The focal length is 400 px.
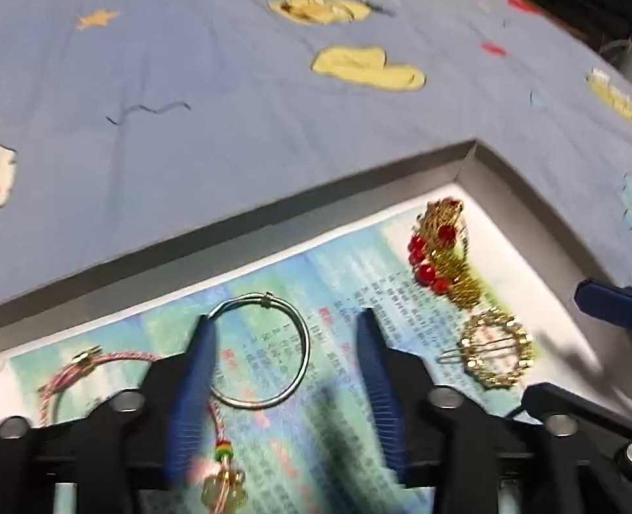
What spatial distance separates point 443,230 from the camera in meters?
0.204

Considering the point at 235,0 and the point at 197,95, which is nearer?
the point at 197,95

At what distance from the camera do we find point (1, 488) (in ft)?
0.149

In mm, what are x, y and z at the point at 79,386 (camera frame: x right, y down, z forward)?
(-93, 54, 135)

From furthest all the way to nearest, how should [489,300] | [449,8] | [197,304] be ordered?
[449,8] → [489,300] → [197,304]

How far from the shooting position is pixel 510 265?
0.681 ft

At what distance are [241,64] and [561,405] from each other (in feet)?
0.976

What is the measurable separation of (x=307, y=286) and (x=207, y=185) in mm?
78

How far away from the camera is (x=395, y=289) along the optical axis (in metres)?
0.187

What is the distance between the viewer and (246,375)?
153 mm

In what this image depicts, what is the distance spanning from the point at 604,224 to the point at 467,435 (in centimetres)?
27.5

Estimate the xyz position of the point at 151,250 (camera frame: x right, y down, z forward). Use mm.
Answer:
(-62, -2, 142)

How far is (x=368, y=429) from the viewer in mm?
150

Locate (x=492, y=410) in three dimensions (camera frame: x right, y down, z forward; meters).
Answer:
(0.080, 0.070, 0.160)

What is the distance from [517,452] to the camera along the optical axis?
0.225ft

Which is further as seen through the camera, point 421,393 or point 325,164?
point 325,164

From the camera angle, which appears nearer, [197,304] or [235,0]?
[197,304]

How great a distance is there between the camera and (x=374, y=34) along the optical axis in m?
0.362

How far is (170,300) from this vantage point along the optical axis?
16.3 centimetres

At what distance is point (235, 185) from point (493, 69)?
1.097 feet

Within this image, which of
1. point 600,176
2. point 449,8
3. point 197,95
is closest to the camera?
point 197,95

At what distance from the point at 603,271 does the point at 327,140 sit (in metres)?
0.181

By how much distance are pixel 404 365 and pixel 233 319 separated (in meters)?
0.090
